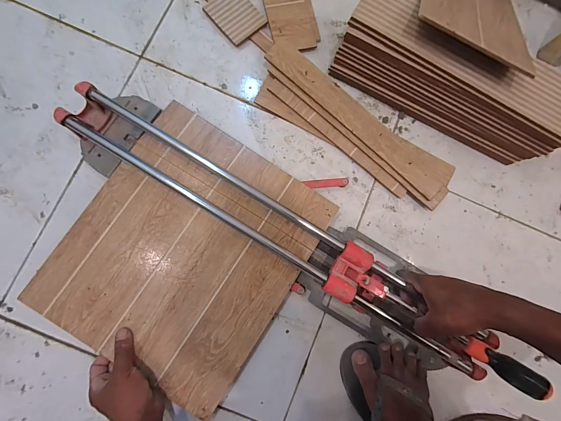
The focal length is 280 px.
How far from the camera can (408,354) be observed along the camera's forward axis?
0.47 metres

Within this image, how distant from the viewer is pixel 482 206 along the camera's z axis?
53.8 cm

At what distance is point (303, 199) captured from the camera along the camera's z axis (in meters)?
0.49

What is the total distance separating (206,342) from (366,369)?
0.26 metres

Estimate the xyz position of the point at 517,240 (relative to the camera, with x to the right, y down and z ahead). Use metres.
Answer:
(0.458, 0.058, 0.532)

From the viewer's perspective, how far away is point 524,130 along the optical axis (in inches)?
17.49

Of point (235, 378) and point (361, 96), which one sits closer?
point (235, 378)

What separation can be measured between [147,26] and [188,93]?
0.16 m

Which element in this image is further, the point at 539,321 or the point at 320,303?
the point at 320,303

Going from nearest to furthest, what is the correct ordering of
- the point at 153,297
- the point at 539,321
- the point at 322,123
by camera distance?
the point at 539,321, the point at 153,297, the point at 322,123

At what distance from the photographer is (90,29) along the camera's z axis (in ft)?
1.77

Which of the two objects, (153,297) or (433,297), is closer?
(433,297)

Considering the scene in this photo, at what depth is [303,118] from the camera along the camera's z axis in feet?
1.73

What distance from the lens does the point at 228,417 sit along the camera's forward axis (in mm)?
476

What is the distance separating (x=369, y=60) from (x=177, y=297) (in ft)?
1.67

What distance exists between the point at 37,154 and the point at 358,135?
1.860 ft

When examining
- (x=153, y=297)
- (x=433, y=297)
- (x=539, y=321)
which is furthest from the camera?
(x=153, y=297)

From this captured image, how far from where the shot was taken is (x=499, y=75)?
42.4 centimetres

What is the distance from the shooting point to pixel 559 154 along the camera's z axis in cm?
55.7

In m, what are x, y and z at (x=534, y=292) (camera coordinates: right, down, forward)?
(0.483, 0.155, 0.528)

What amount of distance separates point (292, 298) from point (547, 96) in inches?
20.56

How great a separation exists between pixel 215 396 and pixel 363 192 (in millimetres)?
421

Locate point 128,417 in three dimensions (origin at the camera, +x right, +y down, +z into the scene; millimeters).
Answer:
(-199, 272, 391)
